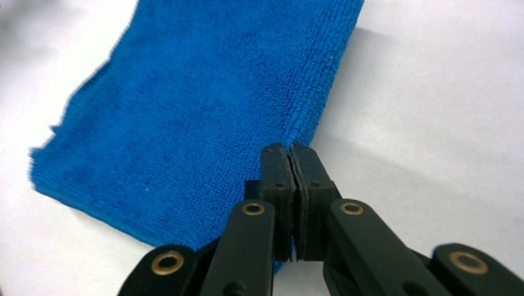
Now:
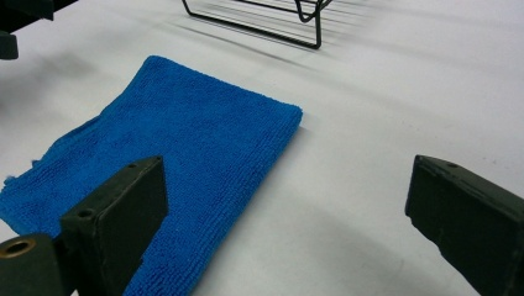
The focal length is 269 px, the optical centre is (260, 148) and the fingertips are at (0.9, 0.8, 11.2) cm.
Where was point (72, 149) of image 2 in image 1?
[93, 104]
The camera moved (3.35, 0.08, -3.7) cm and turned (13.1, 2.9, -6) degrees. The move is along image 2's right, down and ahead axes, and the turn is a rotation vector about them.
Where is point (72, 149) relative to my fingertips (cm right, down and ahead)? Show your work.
In image 1: (93, 104)
Lens distortion: small, but the parallax is too slight for a reliable depth
Depth by eye ≈ 20.3 cm
Right of the camera ≈ -14.4 cm
Down from the camera ≈ 0.1 cm
From the fingertips = (right, down, depth) - fingertips = (-14.4, 0.1, 20.3) - (0.9, 0.8, 11.2) = (-15.3, -0.7, 9.1) cm
Is that point where the fingertips would close? no
